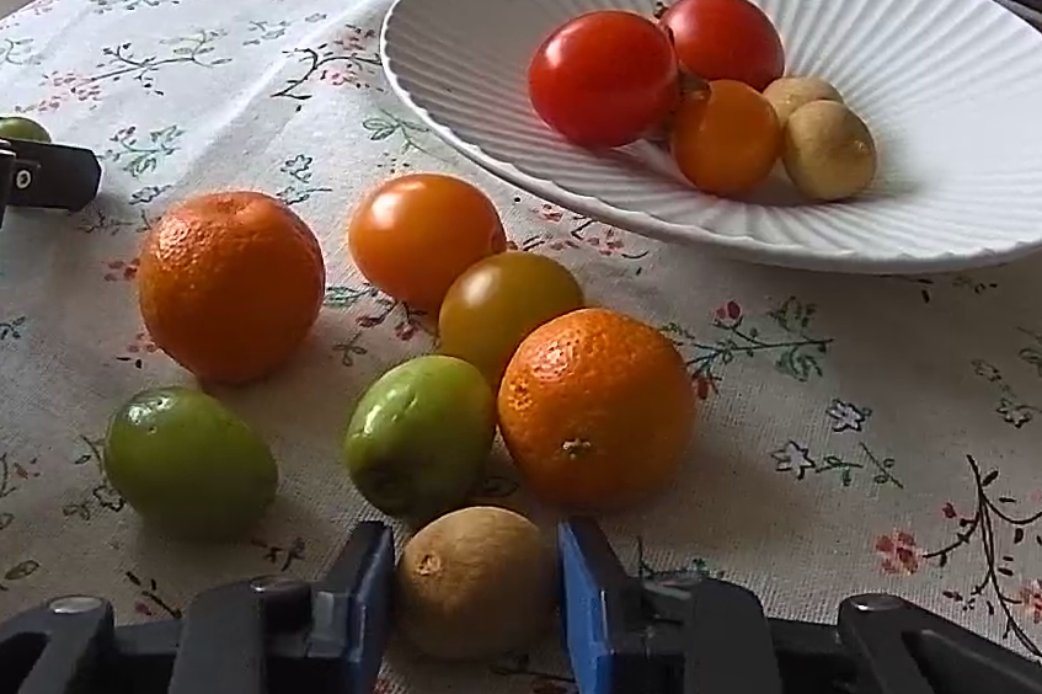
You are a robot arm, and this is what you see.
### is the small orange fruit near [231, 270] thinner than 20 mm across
No.

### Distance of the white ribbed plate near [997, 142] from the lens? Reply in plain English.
Depth: 230 mm.

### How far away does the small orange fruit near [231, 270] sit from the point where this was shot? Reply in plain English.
Around 185 mm.

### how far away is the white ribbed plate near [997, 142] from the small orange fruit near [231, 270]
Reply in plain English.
They're about 210 mm apart.

